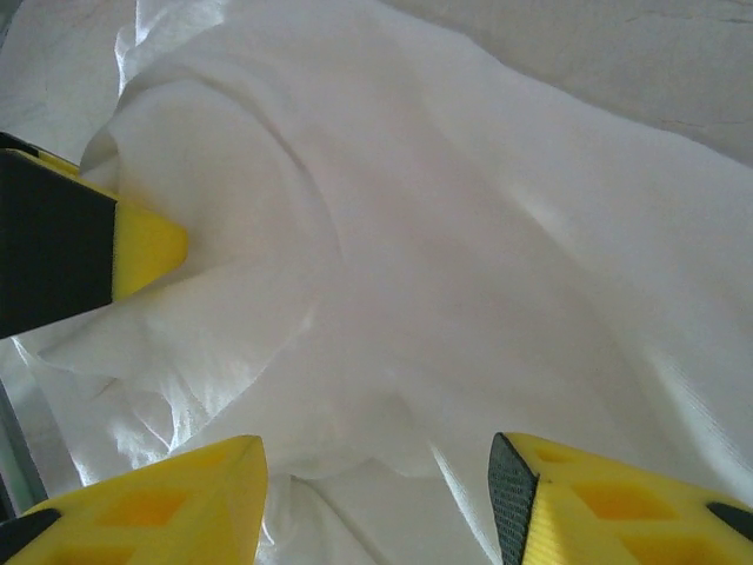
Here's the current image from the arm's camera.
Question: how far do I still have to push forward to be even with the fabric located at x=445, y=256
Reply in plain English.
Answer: Measured along the approach axis, the fingertips are short of the fabric by 69 mm.

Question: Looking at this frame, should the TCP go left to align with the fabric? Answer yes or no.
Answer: no

